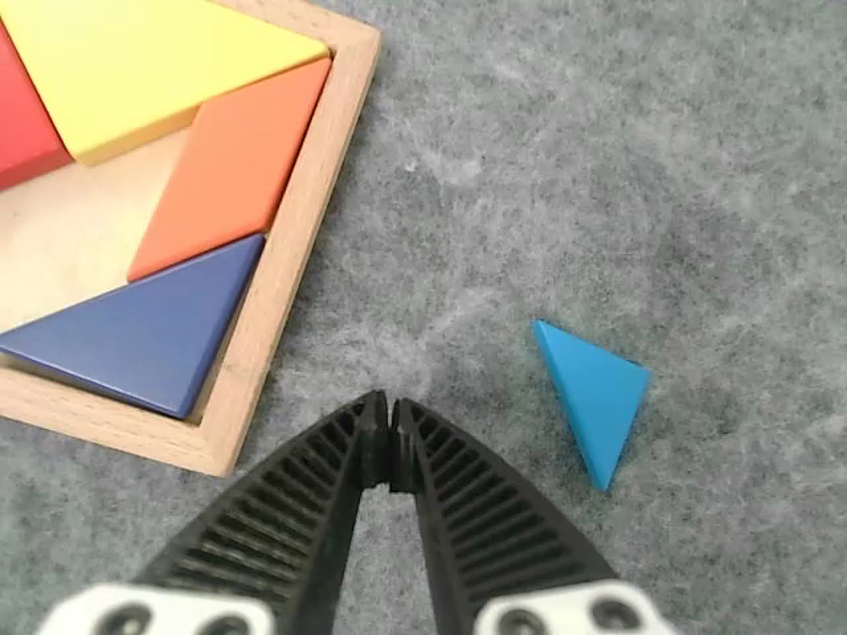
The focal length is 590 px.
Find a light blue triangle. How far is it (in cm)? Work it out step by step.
Pixel: (596, 392)
Endpoints: (564, 408), (650, 375)
Size in the image = √((650 − 564)² + (408 − 375)²) = 92 px
Actual size ≈ 2.5 cm
Depth = focal length × actual size / size in the image = 590 × 2.5 / 92 = 16.0 cm
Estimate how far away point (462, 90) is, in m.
0.169
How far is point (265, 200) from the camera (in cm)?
14.8
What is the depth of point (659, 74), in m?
0.180
